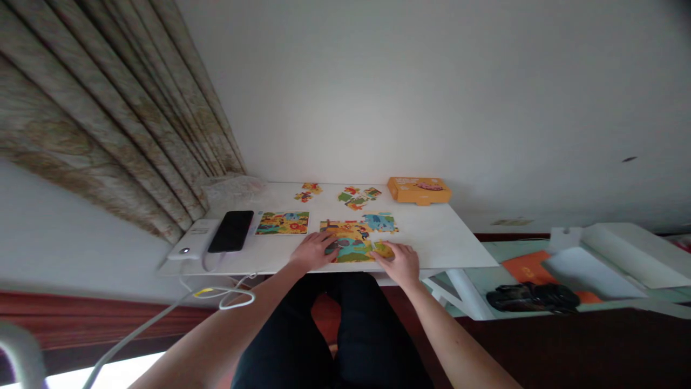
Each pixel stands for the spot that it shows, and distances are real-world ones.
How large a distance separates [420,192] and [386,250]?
35.0 cm

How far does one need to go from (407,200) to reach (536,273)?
631 millimetres

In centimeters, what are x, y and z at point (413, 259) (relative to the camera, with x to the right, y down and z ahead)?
(18.5, 22.1, 43.9)

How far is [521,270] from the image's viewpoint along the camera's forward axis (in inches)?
27.24

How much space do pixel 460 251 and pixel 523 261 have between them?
1.776 ft

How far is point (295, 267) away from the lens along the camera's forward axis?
15.64 inches

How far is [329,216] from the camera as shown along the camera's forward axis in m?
0.59

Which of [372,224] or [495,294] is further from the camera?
[495,294]

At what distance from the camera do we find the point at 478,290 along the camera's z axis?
66.5cm

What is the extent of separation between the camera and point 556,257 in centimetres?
59.9

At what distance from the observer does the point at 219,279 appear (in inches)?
17.56

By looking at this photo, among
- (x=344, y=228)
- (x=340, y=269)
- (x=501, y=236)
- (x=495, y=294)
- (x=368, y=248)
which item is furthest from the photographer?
(x=501, y=236)

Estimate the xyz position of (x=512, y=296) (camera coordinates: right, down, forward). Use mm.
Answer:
(627, 497, 620)

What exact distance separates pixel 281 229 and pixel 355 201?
0.970 ft

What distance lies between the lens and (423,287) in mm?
386

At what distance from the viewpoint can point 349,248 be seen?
0.49 meters

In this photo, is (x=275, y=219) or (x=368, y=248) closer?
(x=368, y=248)

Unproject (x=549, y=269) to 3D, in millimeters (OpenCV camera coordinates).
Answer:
(759, 361, 617)

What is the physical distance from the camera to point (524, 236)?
1.36m

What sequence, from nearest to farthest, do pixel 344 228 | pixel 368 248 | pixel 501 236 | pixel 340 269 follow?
pixel 340 269
pixel 368 248
pixel 344 228
pixel 501 236

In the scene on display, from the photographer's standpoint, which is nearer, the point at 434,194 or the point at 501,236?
the point at 434,194

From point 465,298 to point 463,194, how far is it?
2.471 feet

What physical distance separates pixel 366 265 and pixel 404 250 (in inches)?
4.54
